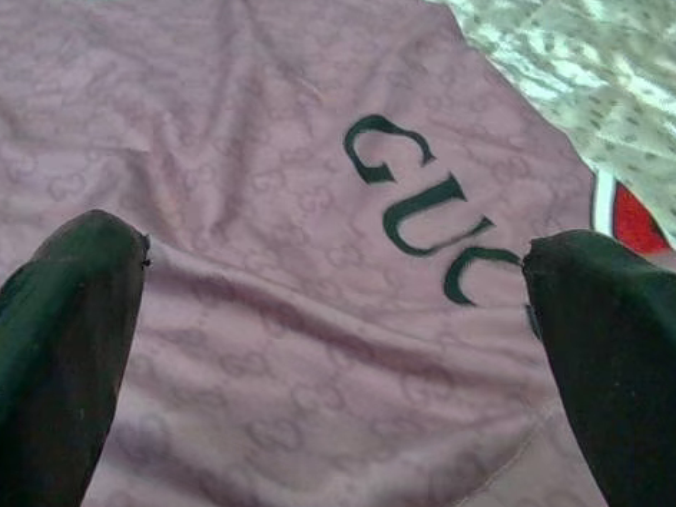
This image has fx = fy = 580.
Prompt: For this image, is the point at [500, 364] less than 8.7 cm away from the camera?
Response: no

Prompt: Estimate the distance from the camera to the point at [209, 311]. In centimetres, please.
Response: 19.7 cm

Prompt: distance between the point at [500, 364] and the point at [486, 49] (centimetres)?
Response: 32.5 cm

